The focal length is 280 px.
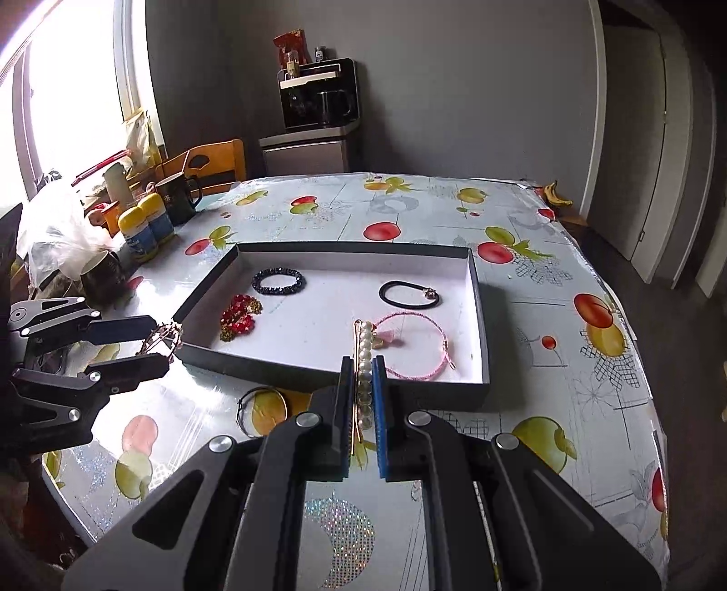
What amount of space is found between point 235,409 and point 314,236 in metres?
0.29

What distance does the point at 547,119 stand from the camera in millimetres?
958

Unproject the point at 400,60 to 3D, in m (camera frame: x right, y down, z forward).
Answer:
(0.194, -1.141, 0.970)

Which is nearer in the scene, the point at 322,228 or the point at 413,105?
the point at 322,228

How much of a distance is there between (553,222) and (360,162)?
3.669 ft

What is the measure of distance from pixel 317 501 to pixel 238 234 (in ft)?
1.45

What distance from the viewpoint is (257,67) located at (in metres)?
1.06

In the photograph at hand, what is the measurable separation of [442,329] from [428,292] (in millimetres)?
48

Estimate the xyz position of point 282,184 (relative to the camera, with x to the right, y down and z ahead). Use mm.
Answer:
(-197, -288, 648)

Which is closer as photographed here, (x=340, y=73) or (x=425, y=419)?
(x=425, y=419)

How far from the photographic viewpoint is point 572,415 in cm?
16.8

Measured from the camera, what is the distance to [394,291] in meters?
0.30

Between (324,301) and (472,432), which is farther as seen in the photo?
(324,301)

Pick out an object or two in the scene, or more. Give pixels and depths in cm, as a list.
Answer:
- fruit-print tablecloth [568, 387]: 18.8 cm
- pearl hair pin [364, 364]: 13.0 cm

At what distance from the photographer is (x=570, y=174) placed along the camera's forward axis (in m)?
1.10

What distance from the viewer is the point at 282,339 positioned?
0.26m

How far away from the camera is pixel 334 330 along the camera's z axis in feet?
0.88

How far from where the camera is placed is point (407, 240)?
386mm
